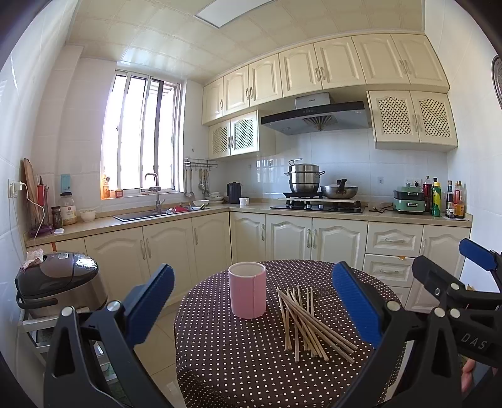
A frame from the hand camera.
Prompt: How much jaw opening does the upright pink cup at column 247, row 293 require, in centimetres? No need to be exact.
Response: 8 centimetres

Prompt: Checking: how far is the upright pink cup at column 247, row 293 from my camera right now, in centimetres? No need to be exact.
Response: 37 centimetres

